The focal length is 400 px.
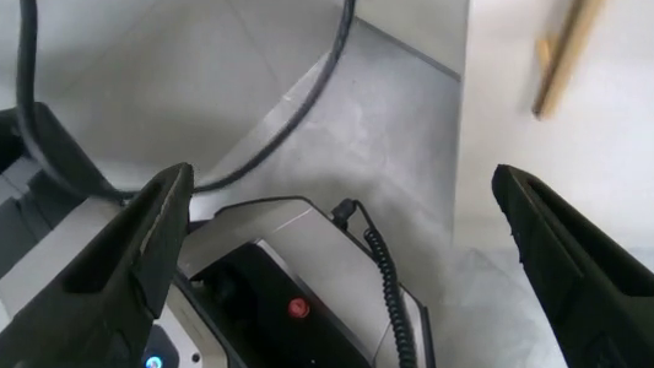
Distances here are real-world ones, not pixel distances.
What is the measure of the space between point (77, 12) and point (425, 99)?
0.67 m

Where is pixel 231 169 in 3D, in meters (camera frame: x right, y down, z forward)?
(-0.233, -0.035, 0.971)

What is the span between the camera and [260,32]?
838 mm

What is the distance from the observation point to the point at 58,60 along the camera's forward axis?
59.4 cm

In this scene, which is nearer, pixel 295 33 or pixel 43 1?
pixel 43 1

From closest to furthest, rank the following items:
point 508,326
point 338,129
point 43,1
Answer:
point 43,1
point 508,326
point 338,129

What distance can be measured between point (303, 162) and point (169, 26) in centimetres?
40.0

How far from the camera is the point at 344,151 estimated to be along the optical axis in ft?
3.00

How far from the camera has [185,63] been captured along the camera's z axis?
2.471ft

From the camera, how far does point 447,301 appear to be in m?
0.75

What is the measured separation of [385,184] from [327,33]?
400mm

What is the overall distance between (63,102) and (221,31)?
12.07 inches

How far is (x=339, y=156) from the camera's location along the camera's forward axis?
914mm

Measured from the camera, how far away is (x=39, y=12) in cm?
53.9

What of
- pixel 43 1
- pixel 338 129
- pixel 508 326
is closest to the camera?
pixel 43 1

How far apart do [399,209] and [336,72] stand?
1.231 ft

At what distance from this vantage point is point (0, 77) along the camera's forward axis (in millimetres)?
554

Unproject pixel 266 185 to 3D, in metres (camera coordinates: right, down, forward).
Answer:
(-0.142, 0.004, 0.943)

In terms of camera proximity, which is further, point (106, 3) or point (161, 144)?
point (161, 144)

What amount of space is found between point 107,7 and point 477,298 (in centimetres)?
78.4

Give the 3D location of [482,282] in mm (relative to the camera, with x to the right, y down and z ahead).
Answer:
(285, 181, 743)

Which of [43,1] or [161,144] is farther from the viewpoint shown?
[161,144]

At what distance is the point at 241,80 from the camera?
0.88 metres
